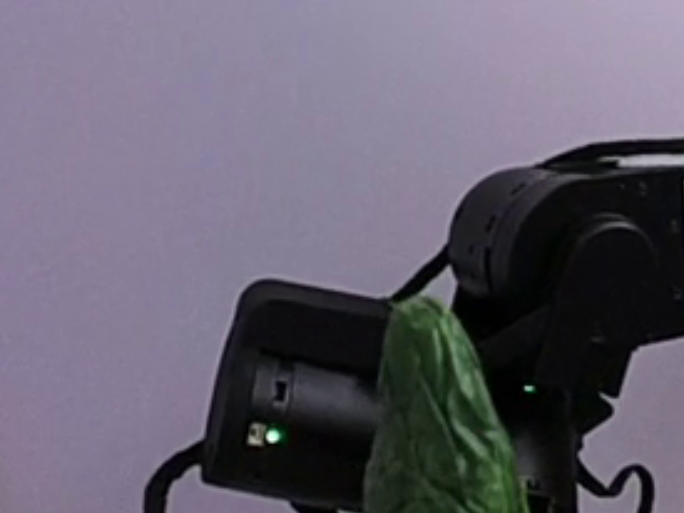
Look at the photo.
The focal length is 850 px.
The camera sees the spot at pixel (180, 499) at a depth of 71 centimeters.
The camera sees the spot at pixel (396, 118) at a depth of 60 centimeters.
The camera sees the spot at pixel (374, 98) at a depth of 60 centimeters.
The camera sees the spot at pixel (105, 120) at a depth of 66 centimeters.
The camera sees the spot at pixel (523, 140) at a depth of 59 centimeters.
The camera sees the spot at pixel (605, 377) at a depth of 25 centimeters.
